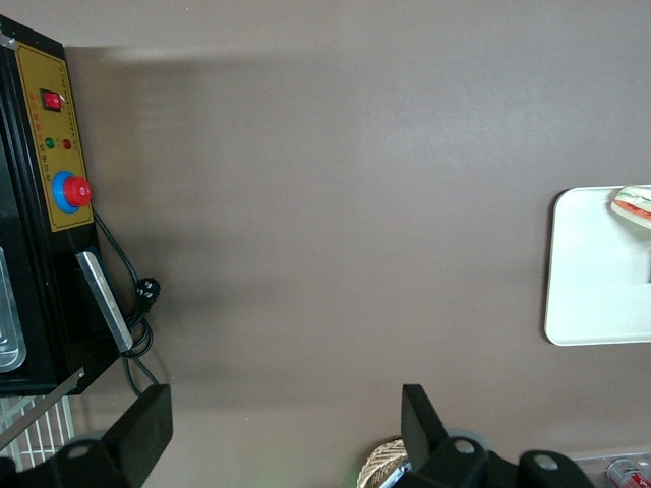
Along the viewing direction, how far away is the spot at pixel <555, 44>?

21.3 inches

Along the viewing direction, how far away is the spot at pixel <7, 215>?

16.3 inches

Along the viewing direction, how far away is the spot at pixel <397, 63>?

21.4 inches

